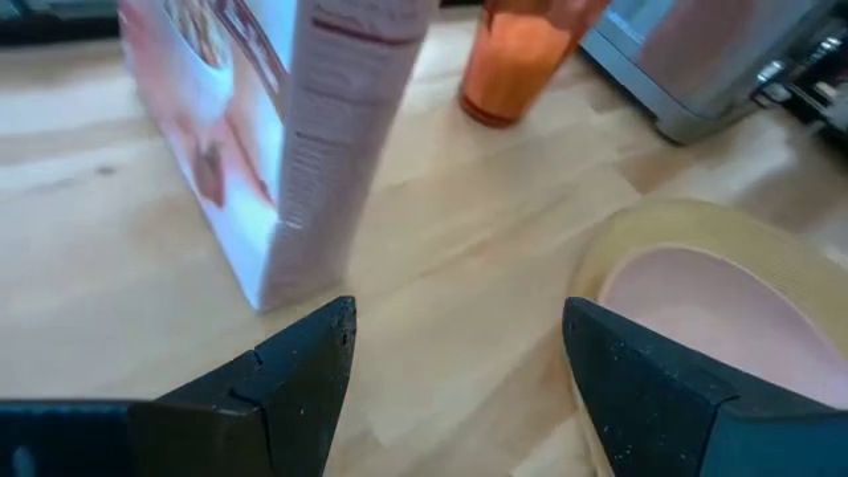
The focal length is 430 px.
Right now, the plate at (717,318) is 0.28 m from the gripper tips.
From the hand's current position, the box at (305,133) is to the left.
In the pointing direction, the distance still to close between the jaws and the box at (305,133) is 0.04 m.
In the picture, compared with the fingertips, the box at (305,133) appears higher.
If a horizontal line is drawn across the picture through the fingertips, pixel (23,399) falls below it.
